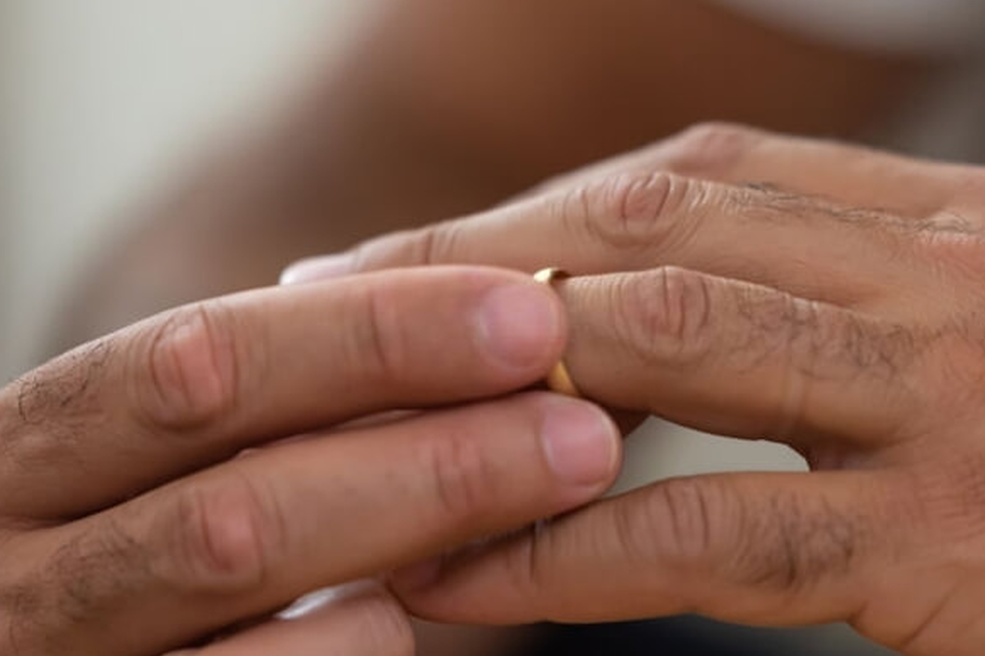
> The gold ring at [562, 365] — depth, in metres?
Roughly 0.367 m
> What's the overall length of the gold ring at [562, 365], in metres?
Roughly 0.021 m
